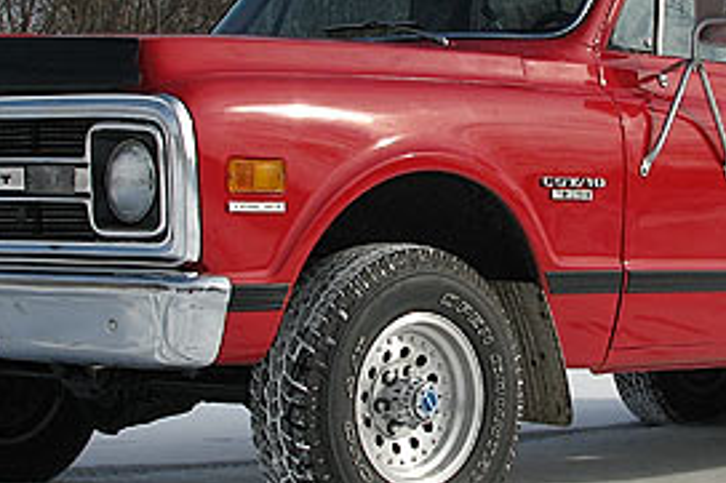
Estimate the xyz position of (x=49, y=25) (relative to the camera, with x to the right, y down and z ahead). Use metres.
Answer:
(-3.08, -2.13, 16.92)

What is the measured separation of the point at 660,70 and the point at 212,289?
72.8 inches

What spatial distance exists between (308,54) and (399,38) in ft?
3.17

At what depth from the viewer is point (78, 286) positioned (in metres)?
4.11

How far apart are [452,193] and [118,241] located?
3.49ft

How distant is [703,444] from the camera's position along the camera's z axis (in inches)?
277

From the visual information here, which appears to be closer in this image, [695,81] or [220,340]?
[220,340]

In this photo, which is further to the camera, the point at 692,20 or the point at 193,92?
the point at 692,20

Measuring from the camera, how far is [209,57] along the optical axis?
4.19 m

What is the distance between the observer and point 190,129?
402 cm

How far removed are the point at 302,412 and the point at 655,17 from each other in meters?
1.91

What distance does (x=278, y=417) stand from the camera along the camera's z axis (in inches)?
168

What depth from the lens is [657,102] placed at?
5135 mm

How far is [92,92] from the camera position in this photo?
13.7 ft

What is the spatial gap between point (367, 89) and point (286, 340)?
0.68m

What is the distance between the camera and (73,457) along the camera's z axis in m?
5.92

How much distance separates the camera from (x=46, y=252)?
425 cm

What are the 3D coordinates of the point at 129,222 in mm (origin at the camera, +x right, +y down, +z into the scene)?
(-556, -46, 4109)

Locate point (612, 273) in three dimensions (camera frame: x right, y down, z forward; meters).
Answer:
(0.73, 0.09, 4.96)

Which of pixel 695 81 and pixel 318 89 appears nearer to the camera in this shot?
pixel 318 89

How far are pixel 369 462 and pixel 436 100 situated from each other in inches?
38.3
